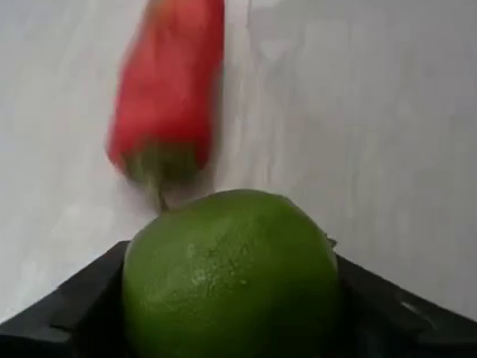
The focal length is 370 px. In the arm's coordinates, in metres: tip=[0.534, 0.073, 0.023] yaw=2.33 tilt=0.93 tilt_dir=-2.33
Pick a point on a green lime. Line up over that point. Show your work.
Green lime: at (228, 290)
Going straight down, the gripper lands at: (218, 261)
Error right in the image: about 0.001 m
Error up in the image: about -0.020 m
Image right, in the arm's axes = (cos(yaw), sin(yaw)) = (cos(2.33), sin(2.33)) = (-0.688, 0.725)
Image up, in the arm's axes = (-sin(yaw), cos(yaw)) = (-0.725, -0.688)
Move = error right * image right + error up * image up = 0.001 * (-0.688, 0.725) + (-0.020) * (-0.725, -0.688) = (0.014, 0.014) m
Goal = tip + move = (0.534, 0.073) + (0.014, 0.014) = (0.548, 0.087) m
Length of the move = sqrt(0.014^2 + 0.014^2) = 0.01980 m
Lined up before the move (within 0.02 m)? 0.01980 < 0.02, so yes
